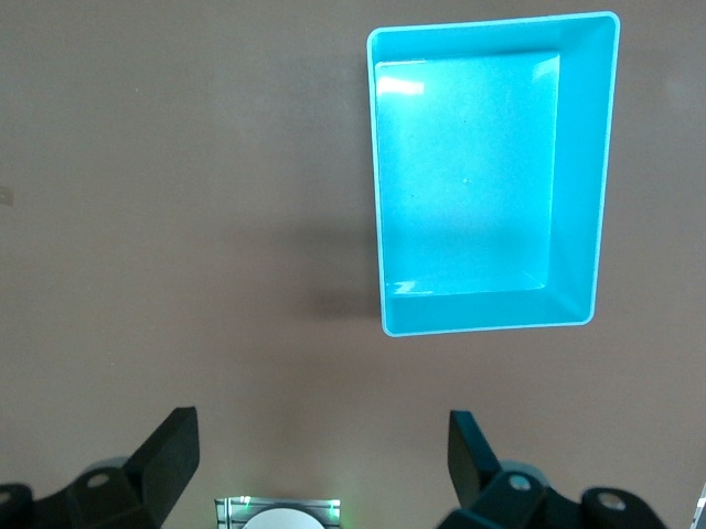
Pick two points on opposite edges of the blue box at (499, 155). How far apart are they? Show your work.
True size ≈ 32.2 cm
Edge pixels: (492, 23), (509, 328)
Apparent size = √((509 - 492)² + (328 - 23)²) = 305 px
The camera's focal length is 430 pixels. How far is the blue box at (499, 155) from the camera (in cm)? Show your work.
Distance from the camera = focal length · true size / apparent size = 430 · 32.2 / 305 = 45.4 cm
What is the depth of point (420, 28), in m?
0.403
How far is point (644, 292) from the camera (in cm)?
57.3
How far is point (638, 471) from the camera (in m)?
0.650
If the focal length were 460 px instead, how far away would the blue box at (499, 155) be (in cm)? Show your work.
Distance from the camera = focal length · true size / apparent size = 460 · 32.2 / 305 = 48.6 cm
